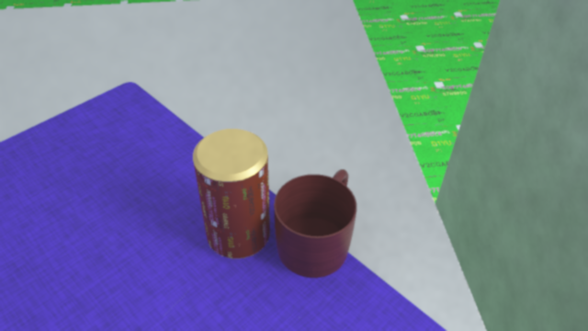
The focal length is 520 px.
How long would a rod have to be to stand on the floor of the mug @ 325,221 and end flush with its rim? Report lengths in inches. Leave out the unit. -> 2.5
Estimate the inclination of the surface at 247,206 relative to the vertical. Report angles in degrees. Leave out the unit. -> 0
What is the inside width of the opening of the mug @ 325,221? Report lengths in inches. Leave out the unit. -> 2.9
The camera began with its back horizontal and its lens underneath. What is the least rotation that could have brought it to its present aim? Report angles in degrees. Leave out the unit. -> 44
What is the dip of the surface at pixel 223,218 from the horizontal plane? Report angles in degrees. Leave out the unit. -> 90
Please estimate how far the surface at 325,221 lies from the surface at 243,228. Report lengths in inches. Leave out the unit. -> 4.1
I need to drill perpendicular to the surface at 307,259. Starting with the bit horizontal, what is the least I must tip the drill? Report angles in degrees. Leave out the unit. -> 2
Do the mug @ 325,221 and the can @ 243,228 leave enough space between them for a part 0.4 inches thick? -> no
